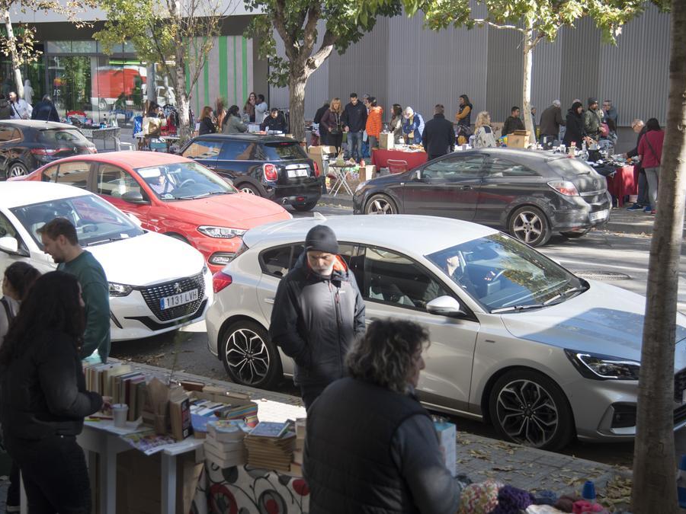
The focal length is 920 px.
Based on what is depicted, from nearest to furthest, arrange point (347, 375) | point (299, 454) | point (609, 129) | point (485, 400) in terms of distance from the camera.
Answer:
point (347, 375), point (299, 454), point (485, 400), point (609, 129)

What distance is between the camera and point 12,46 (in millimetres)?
30885

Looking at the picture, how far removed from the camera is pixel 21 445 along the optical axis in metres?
4.42

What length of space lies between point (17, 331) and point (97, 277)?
1.66 meters

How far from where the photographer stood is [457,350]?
23.0ft

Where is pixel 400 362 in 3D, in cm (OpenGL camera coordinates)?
(21, -38, -331)

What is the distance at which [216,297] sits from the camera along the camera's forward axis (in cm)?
851

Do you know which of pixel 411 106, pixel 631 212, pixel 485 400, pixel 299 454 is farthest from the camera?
pixel 411 106

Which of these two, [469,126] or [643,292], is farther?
[469,126]

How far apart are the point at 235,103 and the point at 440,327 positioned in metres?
30.5

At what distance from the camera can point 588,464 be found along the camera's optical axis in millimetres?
6187

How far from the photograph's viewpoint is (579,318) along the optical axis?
7032mm

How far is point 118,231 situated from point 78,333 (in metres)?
6.24

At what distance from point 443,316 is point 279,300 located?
194 centimetres

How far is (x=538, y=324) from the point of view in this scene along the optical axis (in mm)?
6877

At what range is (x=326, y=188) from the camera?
21872mm

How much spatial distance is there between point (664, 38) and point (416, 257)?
22.1 metres

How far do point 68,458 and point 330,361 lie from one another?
1.69 metres

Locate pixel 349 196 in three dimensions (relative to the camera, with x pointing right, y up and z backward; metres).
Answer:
(0.15, 1.43, -21.64)

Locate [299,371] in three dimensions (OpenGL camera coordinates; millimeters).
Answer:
(-268, -698, -5631)

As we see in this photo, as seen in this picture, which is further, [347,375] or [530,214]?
[530,214]

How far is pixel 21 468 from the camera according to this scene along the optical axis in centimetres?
451
